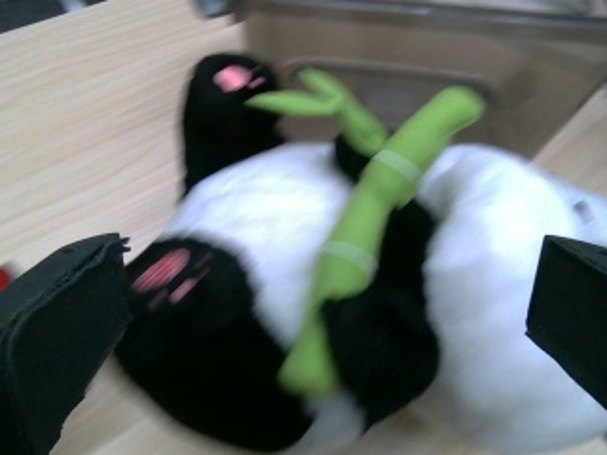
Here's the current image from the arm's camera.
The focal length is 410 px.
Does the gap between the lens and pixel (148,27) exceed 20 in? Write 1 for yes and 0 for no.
0
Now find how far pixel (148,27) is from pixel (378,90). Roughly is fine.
Looks like 11 in.
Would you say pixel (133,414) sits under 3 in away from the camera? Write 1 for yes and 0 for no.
0
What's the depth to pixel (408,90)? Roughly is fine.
It's 9 in away.
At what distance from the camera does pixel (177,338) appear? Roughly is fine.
Pixel (177,338) sits about 5 in away.
